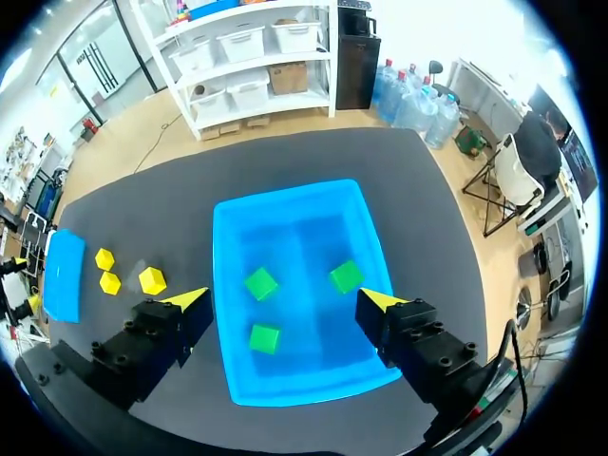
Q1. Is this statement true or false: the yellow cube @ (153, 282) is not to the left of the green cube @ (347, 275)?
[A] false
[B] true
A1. [A]

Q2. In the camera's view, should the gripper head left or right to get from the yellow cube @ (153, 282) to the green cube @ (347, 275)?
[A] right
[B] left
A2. [A]

